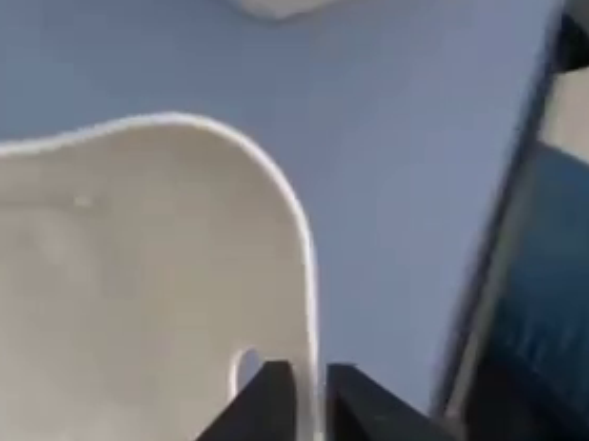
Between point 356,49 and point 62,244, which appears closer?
point 62,244

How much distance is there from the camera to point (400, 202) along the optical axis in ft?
0.824

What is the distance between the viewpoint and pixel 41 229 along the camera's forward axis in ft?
0.582

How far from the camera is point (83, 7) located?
0.193 metres

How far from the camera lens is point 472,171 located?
0.889 ft

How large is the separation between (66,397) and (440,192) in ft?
0.507

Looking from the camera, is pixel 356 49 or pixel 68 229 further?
pixel 356 49

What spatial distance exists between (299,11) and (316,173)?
2.03 inches

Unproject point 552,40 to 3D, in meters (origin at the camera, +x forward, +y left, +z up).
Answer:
(0.297, -0.106, 0.074)

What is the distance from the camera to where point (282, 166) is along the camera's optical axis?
22.5cm

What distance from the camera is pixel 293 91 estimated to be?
229 mm

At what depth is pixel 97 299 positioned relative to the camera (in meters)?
0.182

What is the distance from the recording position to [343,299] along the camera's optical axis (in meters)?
0.235

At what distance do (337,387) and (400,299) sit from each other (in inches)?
6.25

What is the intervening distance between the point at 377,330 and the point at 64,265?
0.376 ft

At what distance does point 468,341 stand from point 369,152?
0.264ft

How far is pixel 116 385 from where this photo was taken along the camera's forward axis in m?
0.183

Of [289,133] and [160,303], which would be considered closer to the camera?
[160,303]

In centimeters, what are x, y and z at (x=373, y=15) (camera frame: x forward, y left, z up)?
(24.8, -2.7, 7.2)

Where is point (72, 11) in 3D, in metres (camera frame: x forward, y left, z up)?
(0.191, 0.062, 0.058)

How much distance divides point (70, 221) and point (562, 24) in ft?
0.742
